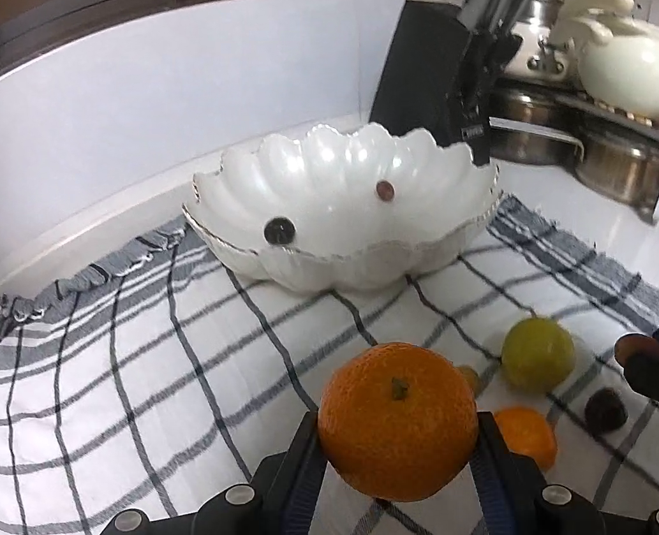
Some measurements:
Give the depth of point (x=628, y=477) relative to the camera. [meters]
The camera sees point (x=628, y=477) at a depth of 0.153 m.
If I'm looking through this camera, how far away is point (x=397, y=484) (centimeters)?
The distance between the lens and point (x=397, y=484) is 8.6 cm.
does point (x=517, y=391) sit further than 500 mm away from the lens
No.
